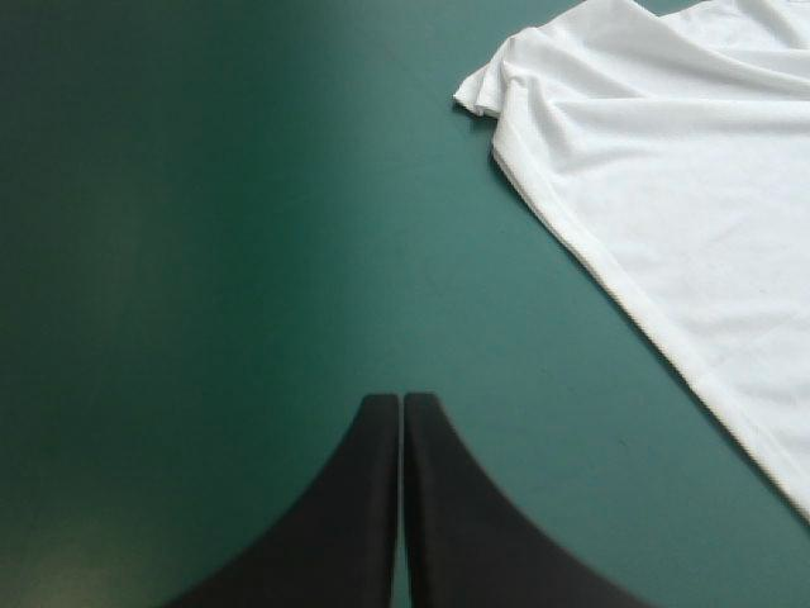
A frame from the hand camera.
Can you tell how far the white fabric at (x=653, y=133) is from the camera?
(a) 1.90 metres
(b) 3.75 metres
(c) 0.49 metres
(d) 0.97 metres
c
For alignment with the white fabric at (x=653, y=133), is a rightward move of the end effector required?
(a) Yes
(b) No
a
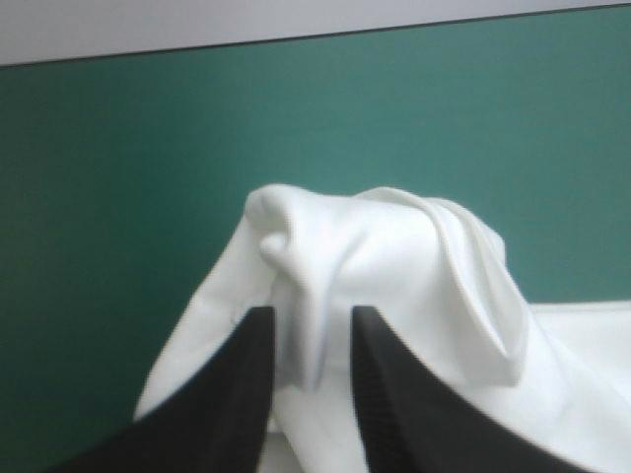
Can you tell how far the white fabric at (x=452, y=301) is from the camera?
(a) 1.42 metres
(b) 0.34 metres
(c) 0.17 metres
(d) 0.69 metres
c
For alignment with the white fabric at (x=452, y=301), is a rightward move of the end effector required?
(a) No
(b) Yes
b
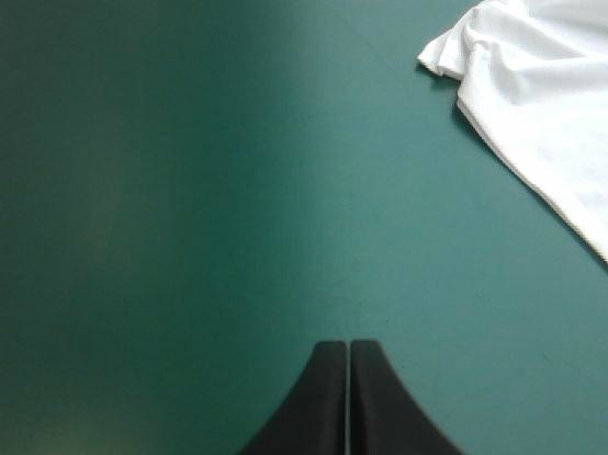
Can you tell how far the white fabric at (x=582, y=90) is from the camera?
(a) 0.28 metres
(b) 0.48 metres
b
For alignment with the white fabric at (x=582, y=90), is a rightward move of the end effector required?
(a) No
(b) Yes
b
